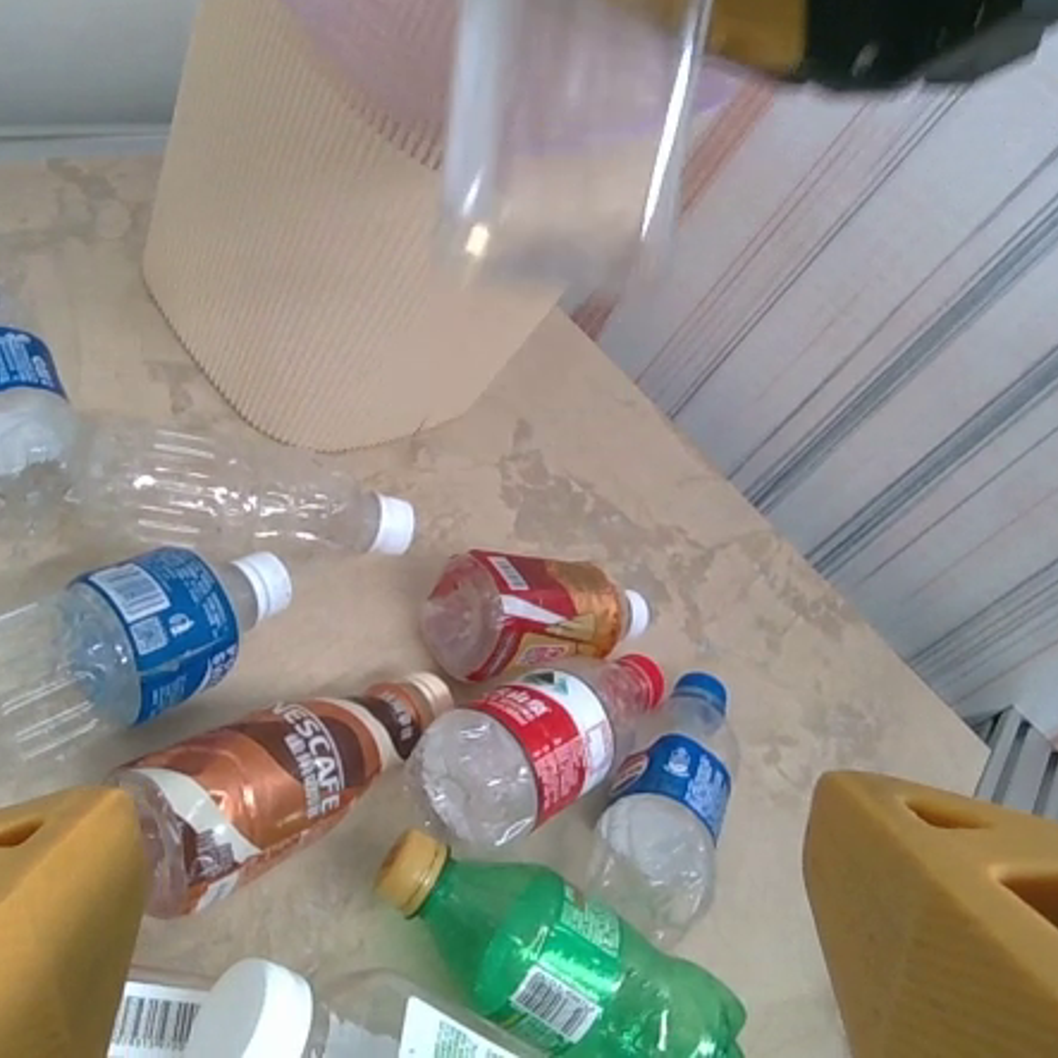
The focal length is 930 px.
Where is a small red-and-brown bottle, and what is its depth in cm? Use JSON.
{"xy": [529, 610], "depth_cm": 45.9}
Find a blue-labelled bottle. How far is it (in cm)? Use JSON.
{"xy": [672, 784], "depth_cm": 44.2}
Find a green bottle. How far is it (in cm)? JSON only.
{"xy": [540, 963], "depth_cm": 34.9}
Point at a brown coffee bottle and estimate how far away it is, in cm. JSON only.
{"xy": [278, 772], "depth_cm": 34.4}
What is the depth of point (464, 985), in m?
0.36
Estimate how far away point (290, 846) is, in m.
0.35
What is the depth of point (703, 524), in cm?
69.0
